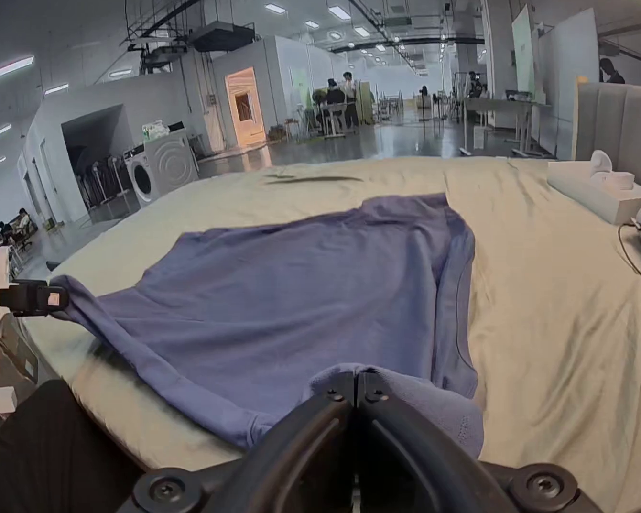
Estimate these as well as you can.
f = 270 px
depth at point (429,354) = 24 cm.
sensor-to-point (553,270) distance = 30 cm.
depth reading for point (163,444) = 20 cm.
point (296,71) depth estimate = 626 cm.
